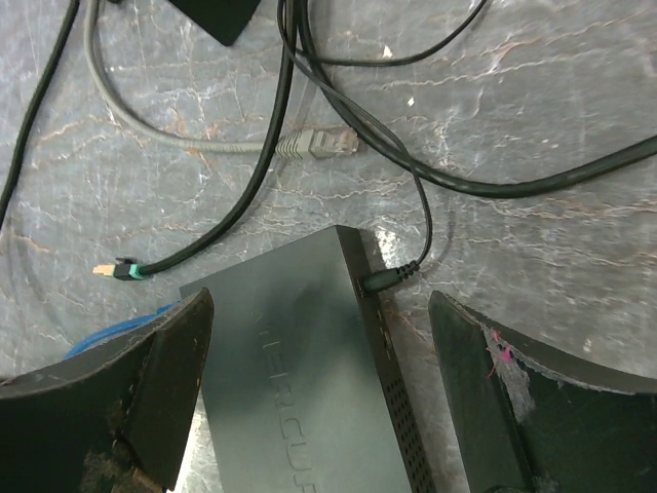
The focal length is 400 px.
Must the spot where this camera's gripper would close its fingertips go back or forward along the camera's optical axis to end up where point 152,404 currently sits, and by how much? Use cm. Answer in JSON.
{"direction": "back", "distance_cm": 5.2}

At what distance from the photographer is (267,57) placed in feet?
0.74

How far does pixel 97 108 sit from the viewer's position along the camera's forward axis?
29.8cm

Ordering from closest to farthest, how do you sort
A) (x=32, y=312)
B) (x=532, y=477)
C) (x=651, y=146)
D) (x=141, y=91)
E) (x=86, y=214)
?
(x=532, y=477)
(x=651, y=146)
(x=141, y=91)
(x=86, y=214)
(x=32, y=312)

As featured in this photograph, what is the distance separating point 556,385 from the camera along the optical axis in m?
0.07

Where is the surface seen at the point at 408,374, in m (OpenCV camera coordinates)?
(0.037, 0.058, 0.182)

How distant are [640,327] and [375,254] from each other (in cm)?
10.6

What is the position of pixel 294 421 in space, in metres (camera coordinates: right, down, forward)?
(-0.015, 0.078, 0.180)

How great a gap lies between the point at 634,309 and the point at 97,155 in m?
0.33

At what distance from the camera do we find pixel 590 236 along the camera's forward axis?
0.15m

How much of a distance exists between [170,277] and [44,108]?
0.675 feet

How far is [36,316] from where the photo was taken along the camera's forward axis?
32.2cm

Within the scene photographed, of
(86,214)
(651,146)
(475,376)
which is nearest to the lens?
(475,376)

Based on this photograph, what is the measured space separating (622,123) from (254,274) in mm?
164

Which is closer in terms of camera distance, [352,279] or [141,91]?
[352,279]

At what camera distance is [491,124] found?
171mm

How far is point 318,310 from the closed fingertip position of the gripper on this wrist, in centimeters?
2.9

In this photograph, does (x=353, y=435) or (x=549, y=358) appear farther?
(x=353, y=435)

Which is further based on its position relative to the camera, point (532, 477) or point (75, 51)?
point (75, 51)

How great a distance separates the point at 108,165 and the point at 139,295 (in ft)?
0.32

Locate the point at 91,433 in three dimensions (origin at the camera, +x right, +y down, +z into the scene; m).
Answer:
(-0.043, 0.034, 0.072)

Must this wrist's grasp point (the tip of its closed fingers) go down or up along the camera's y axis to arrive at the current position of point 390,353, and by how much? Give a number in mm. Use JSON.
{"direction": "down", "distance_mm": 27}

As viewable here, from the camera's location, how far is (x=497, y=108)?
17.0 cm

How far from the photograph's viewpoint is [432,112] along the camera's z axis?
18.2cm

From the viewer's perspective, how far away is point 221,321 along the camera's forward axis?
7.94 inches

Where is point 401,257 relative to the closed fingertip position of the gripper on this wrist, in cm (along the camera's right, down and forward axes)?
(3.7, -1.6, 3.7)

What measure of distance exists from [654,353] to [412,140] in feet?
0.41
